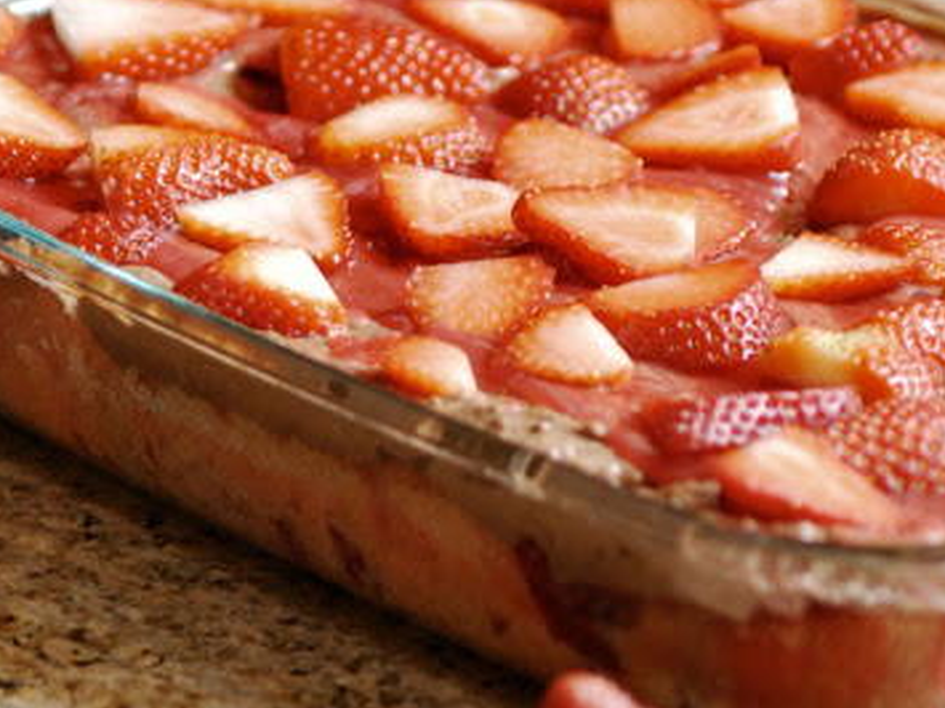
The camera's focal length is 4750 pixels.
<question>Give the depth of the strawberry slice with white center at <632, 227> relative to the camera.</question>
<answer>32 inches</answer>
